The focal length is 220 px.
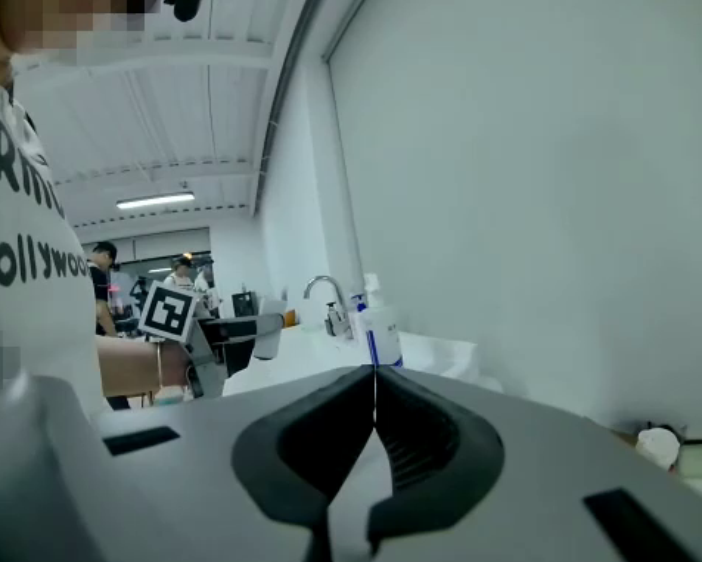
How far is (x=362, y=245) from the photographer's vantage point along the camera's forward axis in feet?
3.70

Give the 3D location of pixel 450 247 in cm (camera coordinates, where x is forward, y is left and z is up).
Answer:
(65.4, -31.4, 10.5)

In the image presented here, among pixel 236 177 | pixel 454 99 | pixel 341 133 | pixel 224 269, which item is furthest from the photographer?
pixel 224 269

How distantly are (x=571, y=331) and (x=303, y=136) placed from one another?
1.56 m

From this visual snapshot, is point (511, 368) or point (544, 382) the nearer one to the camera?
point (544, 382)

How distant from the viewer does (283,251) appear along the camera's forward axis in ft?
7.16

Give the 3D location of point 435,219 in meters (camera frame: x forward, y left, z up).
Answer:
(0.683, -0.280, 0.204)

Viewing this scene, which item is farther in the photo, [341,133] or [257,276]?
[257,276]

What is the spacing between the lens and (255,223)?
4.54m

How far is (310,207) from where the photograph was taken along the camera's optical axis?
4.039 ft

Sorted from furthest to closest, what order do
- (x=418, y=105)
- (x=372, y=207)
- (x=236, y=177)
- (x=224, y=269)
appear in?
(x=224, y=269)
(x=236, y=177)
(x=372, y=207)
(x=418, y=105)

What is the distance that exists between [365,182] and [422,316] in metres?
0.68

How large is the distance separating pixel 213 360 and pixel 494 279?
2.117ft

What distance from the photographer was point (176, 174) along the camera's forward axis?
2529 mm

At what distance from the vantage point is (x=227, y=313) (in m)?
4.24

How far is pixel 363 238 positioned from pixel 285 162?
1189 millimetres

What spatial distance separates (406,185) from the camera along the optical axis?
77.1 cm

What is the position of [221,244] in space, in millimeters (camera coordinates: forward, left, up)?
(4303, 2675, 712)

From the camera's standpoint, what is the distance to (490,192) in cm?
49.6

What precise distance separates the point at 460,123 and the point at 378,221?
539 mm

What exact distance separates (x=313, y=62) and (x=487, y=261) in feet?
5.49

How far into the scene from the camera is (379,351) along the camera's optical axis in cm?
39.0

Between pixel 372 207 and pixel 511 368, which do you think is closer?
pixel 511 368
